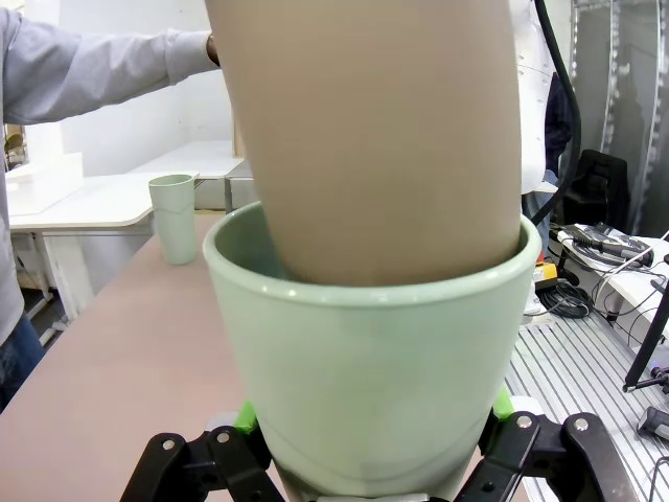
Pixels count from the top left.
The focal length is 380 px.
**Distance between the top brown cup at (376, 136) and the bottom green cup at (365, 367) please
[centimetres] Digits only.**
4.0

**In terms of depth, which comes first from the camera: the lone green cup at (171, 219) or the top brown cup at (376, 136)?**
top brown cup

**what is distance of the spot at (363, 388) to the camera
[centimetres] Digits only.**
6.9

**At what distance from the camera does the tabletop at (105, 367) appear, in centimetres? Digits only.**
42.0

